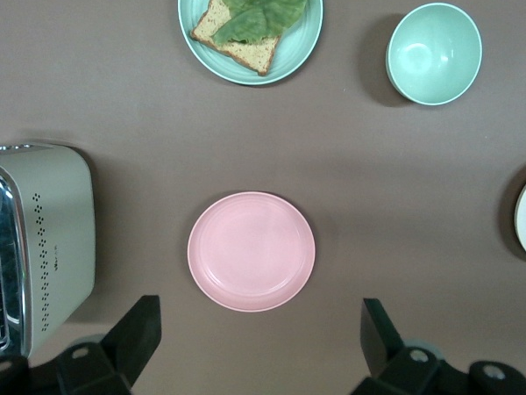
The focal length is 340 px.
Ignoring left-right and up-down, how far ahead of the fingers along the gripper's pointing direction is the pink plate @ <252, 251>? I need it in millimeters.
384
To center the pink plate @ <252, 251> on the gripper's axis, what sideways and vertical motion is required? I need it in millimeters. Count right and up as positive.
[-41, -75]
